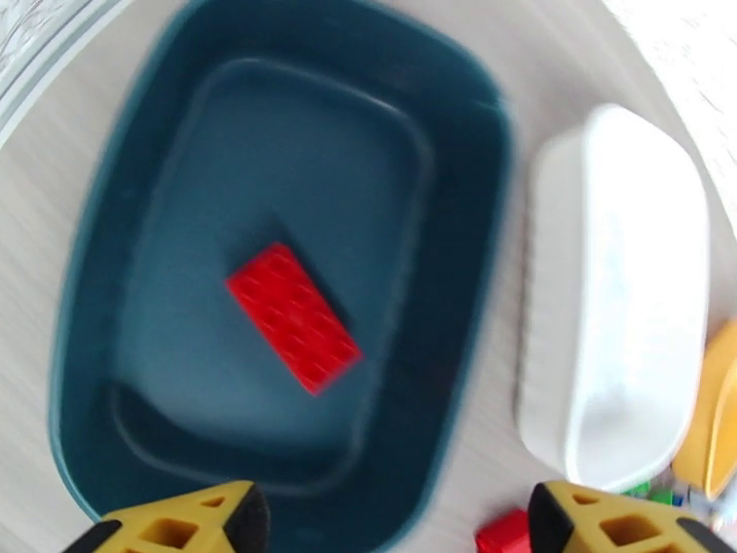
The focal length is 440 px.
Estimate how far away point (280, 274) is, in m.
0.193
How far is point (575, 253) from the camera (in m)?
0.223
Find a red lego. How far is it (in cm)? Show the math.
Pixel: (274, 291)
Endpoints: (252, 260), (338, 376)
Span in the image = sqrt((338 - 252)^2 + (376 - 260)^2) = 144 px
Physical span: about 6.8 cm
Distance = focal length * physical span / span in the image = 440 * 6.8 / 144 = 20.8 cm
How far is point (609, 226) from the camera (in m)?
0.307
